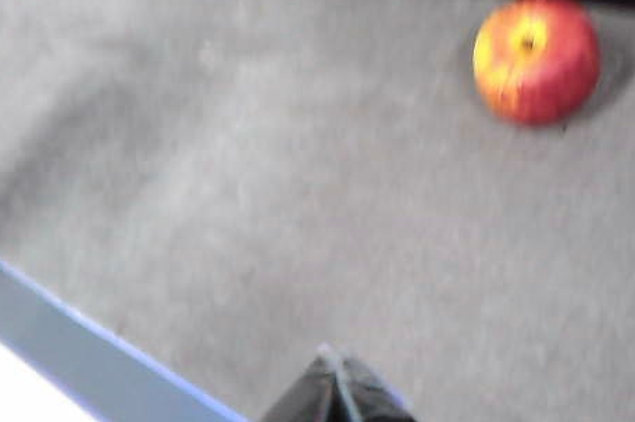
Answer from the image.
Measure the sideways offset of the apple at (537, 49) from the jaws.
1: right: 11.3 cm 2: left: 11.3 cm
1: right: 11.3 cm
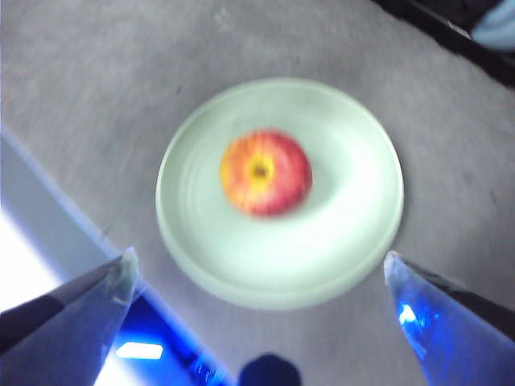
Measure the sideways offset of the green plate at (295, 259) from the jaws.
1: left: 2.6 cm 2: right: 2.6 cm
2: right: 2.6 cm
